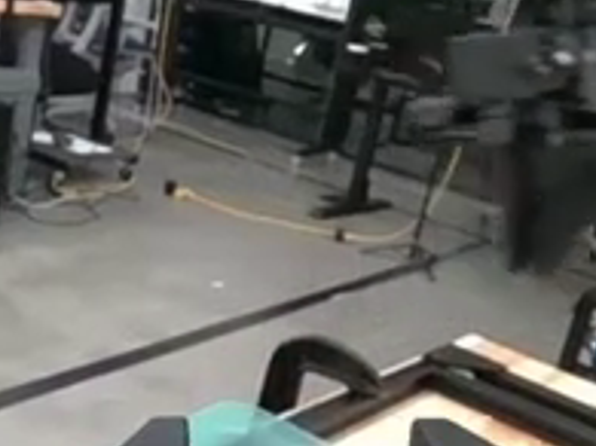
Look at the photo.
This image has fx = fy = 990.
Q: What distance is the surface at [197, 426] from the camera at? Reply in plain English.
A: 1.9 feet, roughly.
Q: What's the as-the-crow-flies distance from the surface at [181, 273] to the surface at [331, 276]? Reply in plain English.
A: Estimated: 1.9 feet.
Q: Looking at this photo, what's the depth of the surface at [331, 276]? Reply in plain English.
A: Maybe 11.7 feet.
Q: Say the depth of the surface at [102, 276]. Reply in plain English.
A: 10.2 feet, roughly.
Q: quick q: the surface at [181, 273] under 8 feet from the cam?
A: No.
